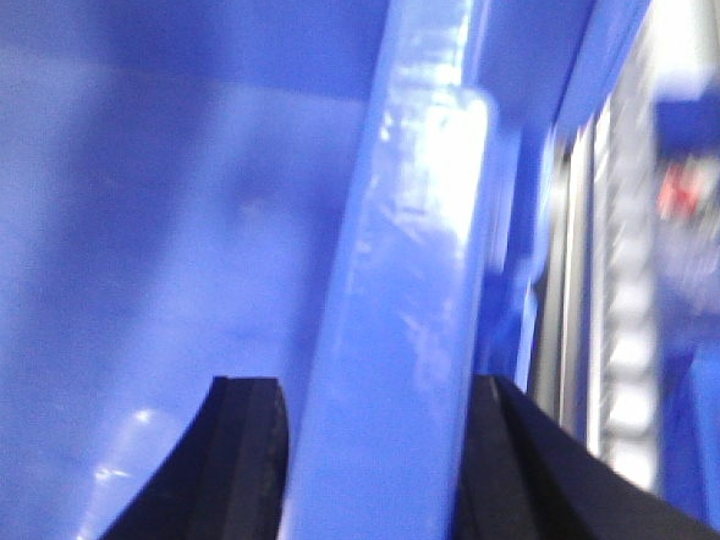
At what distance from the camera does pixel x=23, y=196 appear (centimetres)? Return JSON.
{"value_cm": 28.2}
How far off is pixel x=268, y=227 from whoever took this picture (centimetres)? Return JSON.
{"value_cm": 27.2}
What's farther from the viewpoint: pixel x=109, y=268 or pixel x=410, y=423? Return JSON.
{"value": "pixel x=109, y=268"}
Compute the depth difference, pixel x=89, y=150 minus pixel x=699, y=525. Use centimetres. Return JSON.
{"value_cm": 22.0}
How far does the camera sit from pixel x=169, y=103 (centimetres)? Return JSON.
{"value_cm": 29.4}
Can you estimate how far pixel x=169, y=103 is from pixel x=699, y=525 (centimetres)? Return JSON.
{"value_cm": 28.4}
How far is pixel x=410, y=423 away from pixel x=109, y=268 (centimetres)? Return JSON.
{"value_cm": 21.4}
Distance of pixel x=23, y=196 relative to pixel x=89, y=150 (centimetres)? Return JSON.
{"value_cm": 3.6}
